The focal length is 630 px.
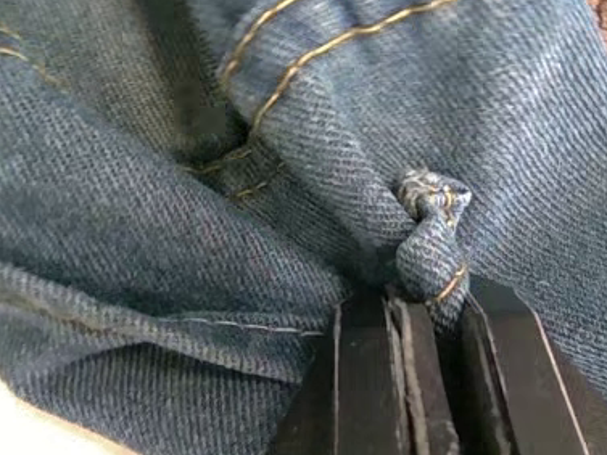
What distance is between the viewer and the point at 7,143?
0.294ft

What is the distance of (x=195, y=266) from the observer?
3.66 inches

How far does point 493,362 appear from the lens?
0.223 ft

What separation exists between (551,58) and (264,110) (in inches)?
1.71

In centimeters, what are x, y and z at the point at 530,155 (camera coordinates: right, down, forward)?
(3.5, -1.1, 9.3)

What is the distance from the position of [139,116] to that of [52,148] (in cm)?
1.5

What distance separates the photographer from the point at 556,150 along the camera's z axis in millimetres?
94

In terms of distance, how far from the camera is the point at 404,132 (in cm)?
9.4

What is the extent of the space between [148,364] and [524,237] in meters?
0.060

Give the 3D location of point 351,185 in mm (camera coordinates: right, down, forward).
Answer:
(7, -6, 89)

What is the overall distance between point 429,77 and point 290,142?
23mm

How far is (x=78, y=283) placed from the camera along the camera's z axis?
9.6 cm

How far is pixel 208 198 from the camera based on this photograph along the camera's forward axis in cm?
9.2

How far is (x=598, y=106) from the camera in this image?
0.093 metres

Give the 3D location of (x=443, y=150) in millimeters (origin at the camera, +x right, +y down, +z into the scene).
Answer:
(21, -12, 93)

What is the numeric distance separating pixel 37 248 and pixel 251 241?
3.0 cm

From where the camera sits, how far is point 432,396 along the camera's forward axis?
0.218 ft

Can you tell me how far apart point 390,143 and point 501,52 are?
0.021 metres
